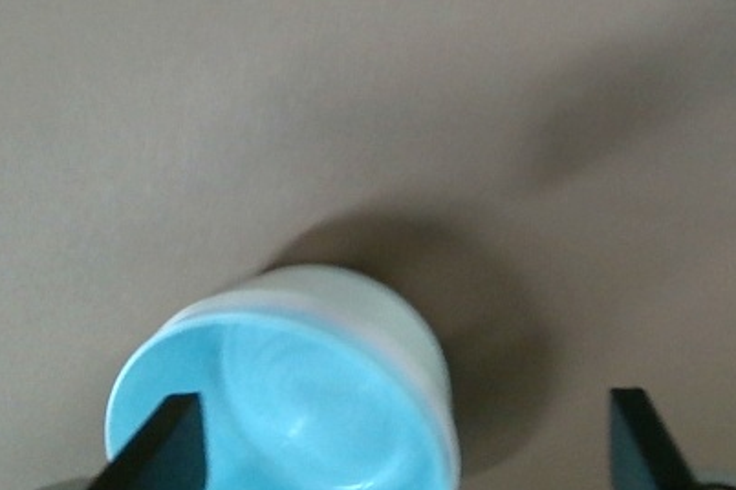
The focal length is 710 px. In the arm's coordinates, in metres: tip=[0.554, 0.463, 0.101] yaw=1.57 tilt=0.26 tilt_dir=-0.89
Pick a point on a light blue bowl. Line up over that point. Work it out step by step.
Light blue bowl: at (317, 373)
Going straight down, the gripper lands at: (479, 232)
Gap right in the picture ≈ -0.058 m
Gap up in the picture ≈ -0.051 m
Picture right, in the arm's axes = (cos(yaw), sin(yaw)) = (cos(1.57), sin(1.57)) = (0.001, 1.000)
Picture up, in the arm's axes = (-sin(yaw), cos(yaw)) = (-1.000, 0.001)
Move = gap right * picture right + gap up * picture up = -0.058 * (0.001, 1.000) + (-0.051) * (-1.000, 0.001) = (0.051, -0.058) m
Goal = tip + move = (0.554, 0.463) + (0.051, -0.058) = (0.605, 0.405) m
Length of the move = sqrt(0.051^2 + (-0.058)^2) = 0.077 m
Already lined up (within 0.02 m)? 0.077 >= 0.02, so no
